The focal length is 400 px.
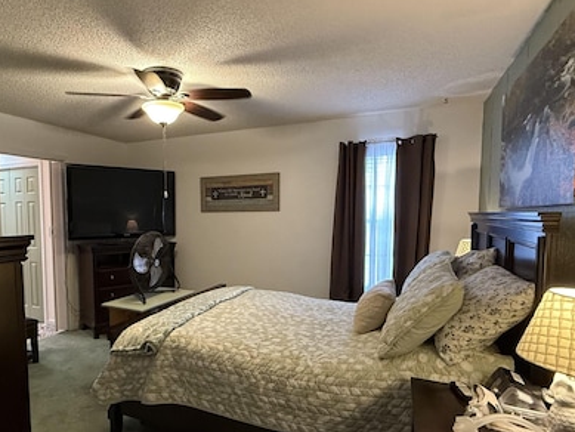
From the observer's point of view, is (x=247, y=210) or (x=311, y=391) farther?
(x=247, y=210)

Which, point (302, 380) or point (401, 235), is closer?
point (302, 380)

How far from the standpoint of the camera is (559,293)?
4.03ft

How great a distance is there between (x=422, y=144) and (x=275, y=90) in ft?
4.83

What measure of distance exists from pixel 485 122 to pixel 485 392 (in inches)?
110

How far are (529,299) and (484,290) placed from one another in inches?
8.3

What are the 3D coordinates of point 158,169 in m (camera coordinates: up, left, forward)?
(0.59, 1.69, 5.03)

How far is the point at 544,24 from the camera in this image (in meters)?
2.25

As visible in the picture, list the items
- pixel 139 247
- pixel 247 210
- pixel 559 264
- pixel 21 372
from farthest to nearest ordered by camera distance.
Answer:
pixel 247 210, pixel 139 247, pixel 559 264, pixel 21 372

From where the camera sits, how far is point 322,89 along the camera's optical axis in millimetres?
3291

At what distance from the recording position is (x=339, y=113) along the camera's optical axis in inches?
161

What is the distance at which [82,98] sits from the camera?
3.14 m

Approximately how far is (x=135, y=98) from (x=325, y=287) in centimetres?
268

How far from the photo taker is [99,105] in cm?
335

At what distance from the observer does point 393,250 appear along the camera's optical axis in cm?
404

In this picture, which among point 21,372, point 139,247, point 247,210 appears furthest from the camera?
point 247,210

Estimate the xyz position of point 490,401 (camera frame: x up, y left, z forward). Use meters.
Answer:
(-0.63, -0.66, 1.43)

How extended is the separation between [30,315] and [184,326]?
127 inches

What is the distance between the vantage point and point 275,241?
15.1 feet

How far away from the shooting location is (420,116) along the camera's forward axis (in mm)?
4019

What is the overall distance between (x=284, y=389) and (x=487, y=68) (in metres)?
2.50

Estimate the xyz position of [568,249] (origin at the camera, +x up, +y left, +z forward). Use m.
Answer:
(-0.14, -1.07, 1.78)
